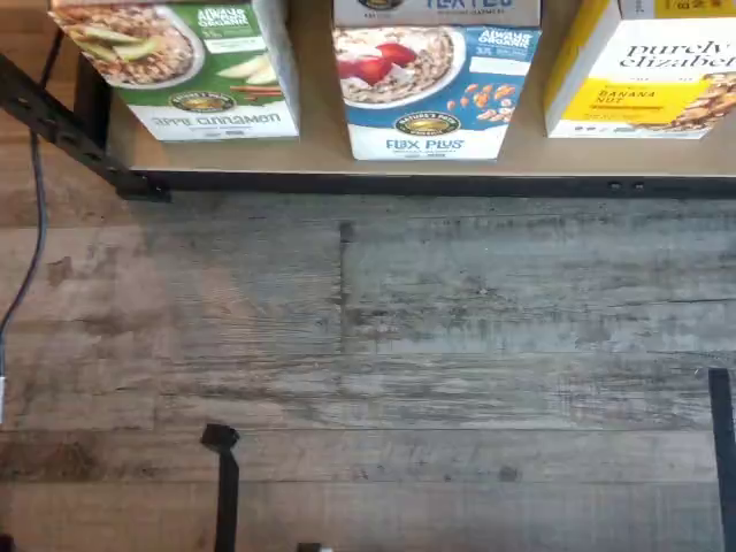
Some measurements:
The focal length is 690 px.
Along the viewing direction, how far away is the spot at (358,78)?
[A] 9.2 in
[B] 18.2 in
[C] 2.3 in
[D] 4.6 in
B
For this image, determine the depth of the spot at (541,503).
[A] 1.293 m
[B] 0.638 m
B
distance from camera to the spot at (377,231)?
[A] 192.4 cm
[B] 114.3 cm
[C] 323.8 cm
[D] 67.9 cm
D
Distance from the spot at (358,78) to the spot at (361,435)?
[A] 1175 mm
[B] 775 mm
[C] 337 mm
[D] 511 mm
C
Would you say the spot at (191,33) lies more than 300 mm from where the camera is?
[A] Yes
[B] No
A
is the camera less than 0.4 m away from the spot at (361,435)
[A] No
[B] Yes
A
